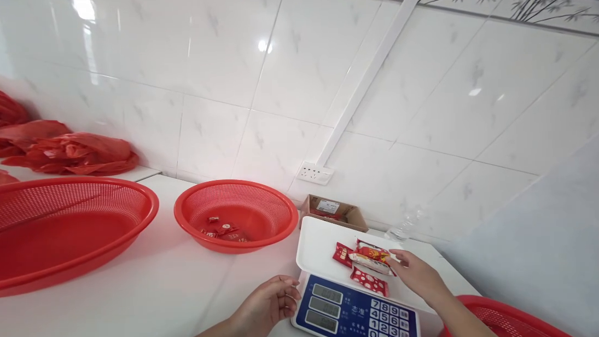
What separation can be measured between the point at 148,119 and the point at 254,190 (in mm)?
557

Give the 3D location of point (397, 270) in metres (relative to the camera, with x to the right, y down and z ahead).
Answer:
(0.189, 0.267, 0.372)

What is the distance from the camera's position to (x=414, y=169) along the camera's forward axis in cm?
67.3

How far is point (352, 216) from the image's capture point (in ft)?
2.401

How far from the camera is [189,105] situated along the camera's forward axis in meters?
0.571

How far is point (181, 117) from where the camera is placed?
0.592 metres

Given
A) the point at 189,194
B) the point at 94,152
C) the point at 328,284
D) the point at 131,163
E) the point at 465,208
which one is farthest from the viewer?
the point at 465,208

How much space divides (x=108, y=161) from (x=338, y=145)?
84.3 centimetres

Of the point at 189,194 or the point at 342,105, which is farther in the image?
the point at 342,105

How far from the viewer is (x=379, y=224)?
2.495 feet

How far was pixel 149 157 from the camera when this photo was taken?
67.3 centimetres

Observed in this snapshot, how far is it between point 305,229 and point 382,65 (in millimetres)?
638

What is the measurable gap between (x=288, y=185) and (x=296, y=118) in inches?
13.34

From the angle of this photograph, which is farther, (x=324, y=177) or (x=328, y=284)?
(x=324, y=177)

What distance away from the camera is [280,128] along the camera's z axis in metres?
0.604

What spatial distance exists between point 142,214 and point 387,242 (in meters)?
0.672

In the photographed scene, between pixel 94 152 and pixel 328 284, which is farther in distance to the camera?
pixel 94 152

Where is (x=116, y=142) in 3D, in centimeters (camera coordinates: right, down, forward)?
(-71.6, -13.6, 57.5)

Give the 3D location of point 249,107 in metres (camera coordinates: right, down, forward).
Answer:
(-0.171, -0.276, 0.574)

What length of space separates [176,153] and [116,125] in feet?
0.924

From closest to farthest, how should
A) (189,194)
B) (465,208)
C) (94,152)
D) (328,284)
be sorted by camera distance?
(328,284), (189,194), (94,152), (465,208)

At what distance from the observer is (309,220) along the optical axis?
0.533m

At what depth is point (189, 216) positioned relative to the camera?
0.453 meters
